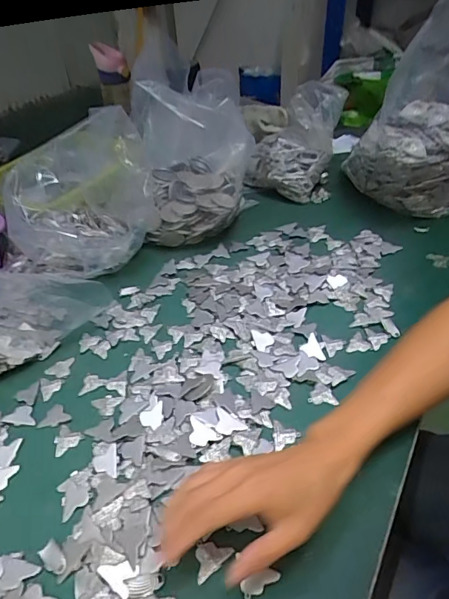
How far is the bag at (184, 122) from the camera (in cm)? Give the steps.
Endpoints: (148, 24), (177, 247)
Real size ≈ 34.9 cm
Size in pixels = √((177 - 148)² + (247 - 24)²) = 225 px
Focal length ≈ 440 px
Depth = focal length × real size / size in pixels = 440 × 34.9 / 225 = 68.2 cm
